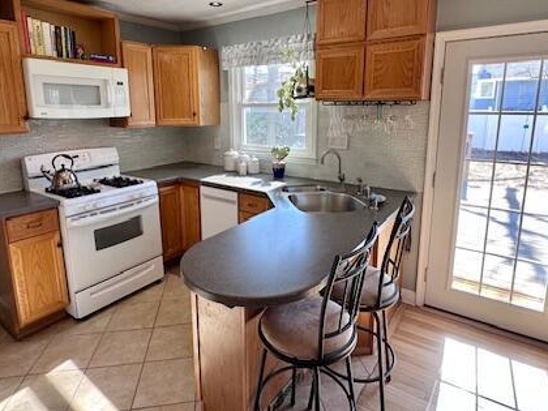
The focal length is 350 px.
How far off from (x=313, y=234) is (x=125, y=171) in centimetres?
248

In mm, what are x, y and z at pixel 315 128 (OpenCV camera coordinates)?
(357, -689, 2967)

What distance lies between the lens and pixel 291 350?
1356 mm

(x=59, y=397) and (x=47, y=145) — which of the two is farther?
(x=47, y=145)

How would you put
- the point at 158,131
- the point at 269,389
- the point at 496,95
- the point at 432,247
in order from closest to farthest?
the point at 269,389 < the point at 496,95 < the point at 432,247 < the point at 158,131

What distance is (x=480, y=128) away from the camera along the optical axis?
2.25m

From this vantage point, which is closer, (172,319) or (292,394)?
(292,394)

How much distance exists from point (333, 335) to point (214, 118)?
8.88 ft

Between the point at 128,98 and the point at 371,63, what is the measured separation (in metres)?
2.07

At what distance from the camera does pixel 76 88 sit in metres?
2.60

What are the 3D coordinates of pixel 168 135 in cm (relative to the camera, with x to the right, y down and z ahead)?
(-119, -82, 382)

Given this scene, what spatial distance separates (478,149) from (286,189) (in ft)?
4.42

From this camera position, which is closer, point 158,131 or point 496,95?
point 496,95

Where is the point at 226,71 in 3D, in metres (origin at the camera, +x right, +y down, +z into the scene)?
(-0.49, -1.40, 3.41)

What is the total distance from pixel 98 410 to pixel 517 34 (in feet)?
10.4

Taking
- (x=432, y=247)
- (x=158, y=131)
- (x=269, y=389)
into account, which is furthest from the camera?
(x=158, y=131)

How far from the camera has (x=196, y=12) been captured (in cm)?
306

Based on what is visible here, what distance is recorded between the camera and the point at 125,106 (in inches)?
115

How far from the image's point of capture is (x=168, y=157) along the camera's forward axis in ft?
12.7

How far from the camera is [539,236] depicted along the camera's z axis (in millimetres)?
2268

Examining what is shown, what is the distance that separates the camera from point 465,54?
7.10ft

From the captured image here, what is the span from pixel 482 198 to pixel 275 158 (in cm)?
161

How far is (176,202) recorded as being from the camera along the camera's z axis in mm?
3306
